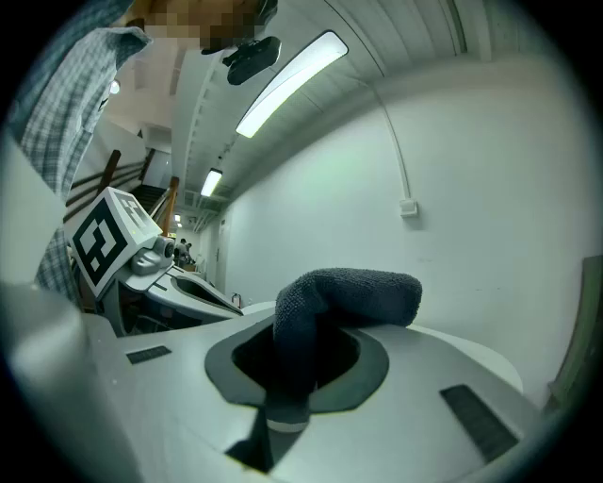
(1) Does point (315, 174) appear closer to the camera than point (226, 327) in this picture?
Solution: no
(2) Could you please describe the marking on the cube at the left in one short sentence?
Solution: It has a black-and-white square marker pattern.
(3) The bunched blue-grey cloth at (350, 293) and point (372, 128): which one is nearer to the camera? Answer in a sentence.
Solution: I'd say the bunched blue-grey cloth at (350, 293).
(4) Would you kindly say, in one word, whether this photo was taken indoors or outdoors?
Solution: Indoors
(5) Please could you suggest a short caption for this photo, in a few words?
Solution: Dark towel draped over an opening
